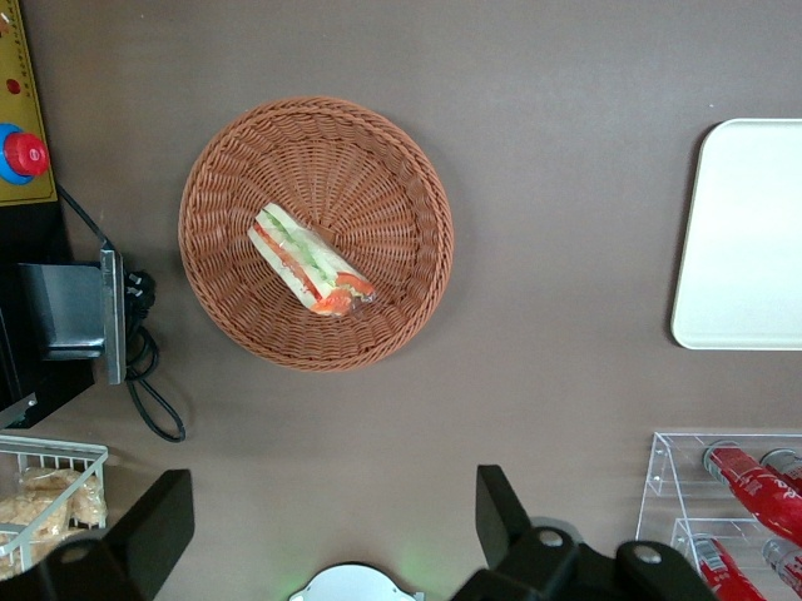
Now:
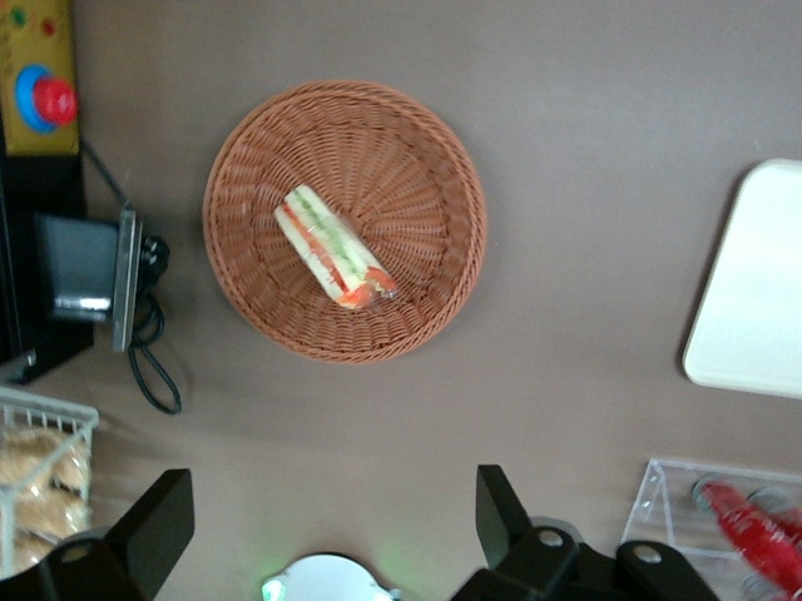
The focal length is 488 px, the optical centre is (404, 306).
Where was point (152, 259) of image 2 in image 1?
[138, 293]
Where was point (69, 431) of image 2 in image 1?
[81, 469]
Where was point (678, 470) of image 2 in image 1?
[685, 439]
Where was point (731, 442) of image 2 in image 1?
[734, 405]
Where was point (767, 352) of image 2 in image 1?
[756, 309]
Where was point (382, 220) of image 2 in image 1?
[353, 228]
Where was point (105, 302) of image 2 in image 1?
[98, 338]
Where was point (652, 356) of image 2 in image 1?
[640, 328]
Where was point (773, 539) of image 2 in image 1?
[786, 497]
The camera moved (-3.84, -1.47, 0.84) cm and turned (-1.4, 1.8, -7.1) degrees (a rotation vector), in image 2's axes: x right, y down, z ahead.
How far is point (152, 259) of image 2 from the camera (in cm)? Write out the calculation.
Same point in image 1: (138, 293)
Lens distortion: small
Without the rotation = (138, 293) rotated by (1.4, -1.8, 7.1) degrees = (122, 246)
Parallax in x = 122 − 152 = -30 px
Pixels from centre = 122 − 404 = -282 px
Depth = (focal length × move right − pixels from centre × move ahead) / parallax = (488 × (-3.84) − (-282) × 0.84) / (-30) = (-1873.92 − (-236.88)) / (-30) = -1637.04 / (-30) = 54.6 cm
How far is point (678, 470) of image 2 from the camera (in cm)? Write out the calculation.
Same point in image 1: (685, 439)
Lens distortion: small
Without the rotation = (685, 439) rotated by (1.4, -1.8, 7.1) degrees = (646, 456)
Parallax in x = 646 − 678 = -32 px
Pixels from centre = 646 − 404 = 242 px
Depth = (focal length × move right − pixels from centre × move ahead) / parallax = (488 × (-3.84) − 242 × 0.84) / (-32) = (-1873.92 − 203.28) / (-32) = -2077.2 / (-32) = 64.9 cm
